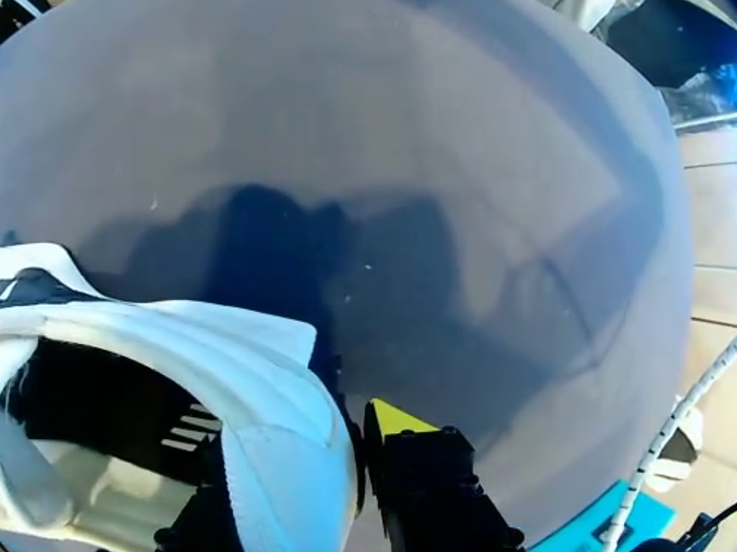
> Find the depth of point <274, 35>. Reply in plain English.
Measured from the camera, point <274, 35> is 5.5 inches away.
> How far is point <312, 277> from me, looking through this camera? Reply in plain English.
In this image, the depth of point <312, 277> is roughly 6.0 inches.
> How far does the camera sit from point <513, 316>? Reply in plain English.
The depth of point <513, 316> is 7.4 inches.
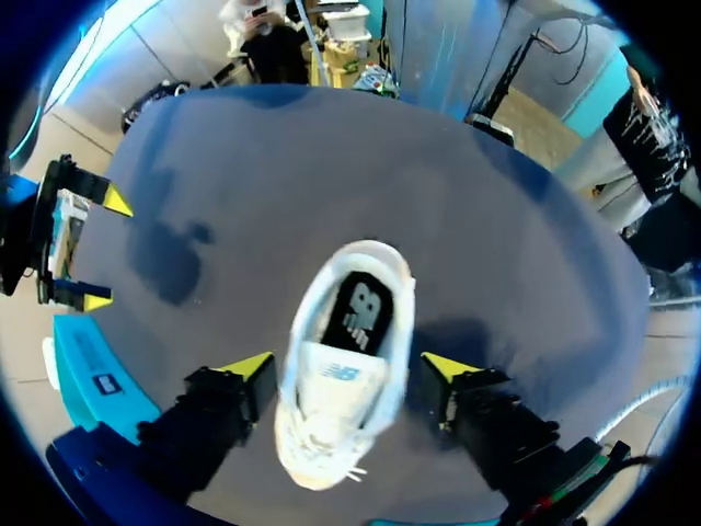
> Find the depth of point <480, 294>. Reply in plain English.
Measured from the camera, point <480, 294> is 9.6 inches away.
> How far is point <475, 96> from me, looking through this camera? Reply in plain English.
In this image, the depth of point <475, 96> is roughly 18.5 inches.
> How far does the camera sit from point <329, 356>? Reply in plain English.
The depth of point <329, 356> is 6.3 inches.
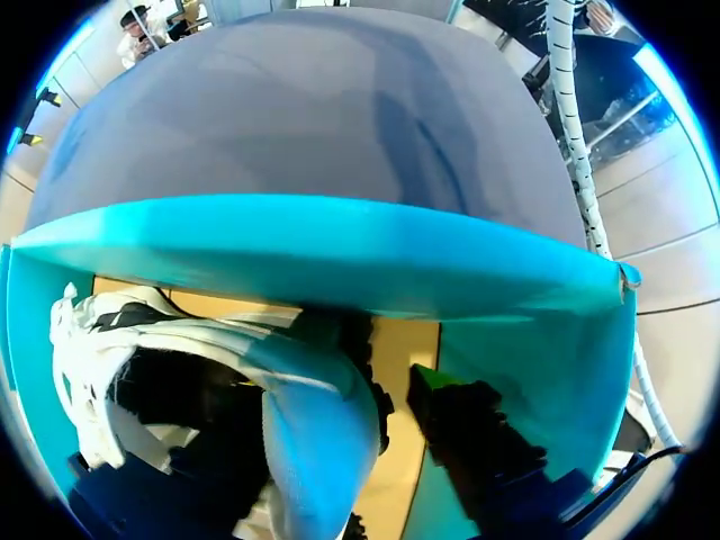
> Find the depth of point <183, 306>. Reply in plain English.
Measured from the camera, point <183, 306> is 5.8 inches away.
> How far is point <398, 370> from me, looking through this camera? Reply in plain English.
In this image, the depth of point <398, 370> is roughly 6.1 inches.
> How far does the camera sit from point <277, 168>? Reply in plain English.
The depth of point <277, 168> is 7.0 inches.
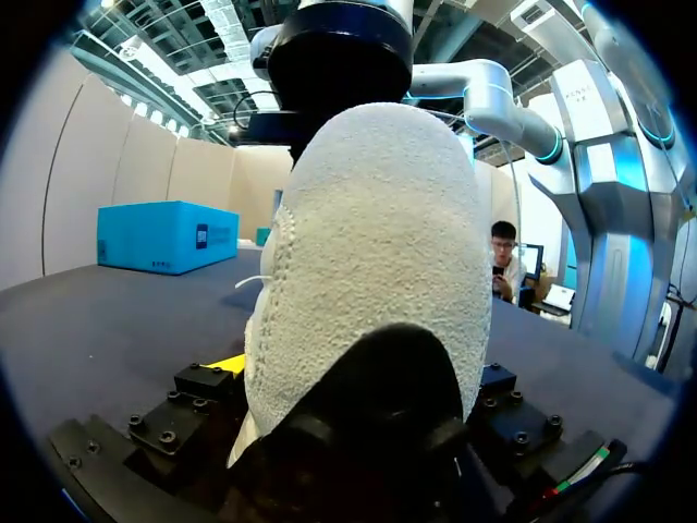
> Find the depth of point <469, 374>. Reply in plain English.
Measured from the camera, point <469, 374> is 2.4 inches away.
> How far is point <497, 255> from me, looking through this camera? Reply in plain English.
In this image, the depth of point <497, 255> is roughly 53.8 inches.
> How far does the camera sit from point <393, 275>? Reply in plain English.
The depth of point <393, 275> is 2.5 inches.
